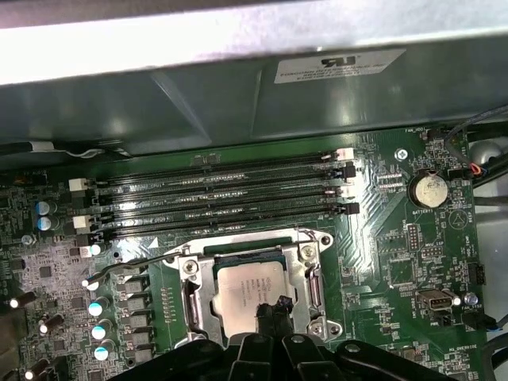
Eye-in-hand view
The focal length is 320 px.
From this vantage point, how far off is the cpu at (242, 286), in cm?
18.4
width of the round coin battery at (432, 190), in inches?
0.9
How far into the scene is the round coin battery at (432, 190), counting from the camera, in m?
0.188
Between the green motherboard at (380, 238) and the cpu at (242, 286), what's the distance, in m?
0.090
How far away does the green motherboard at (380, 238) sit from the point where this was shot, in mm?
194
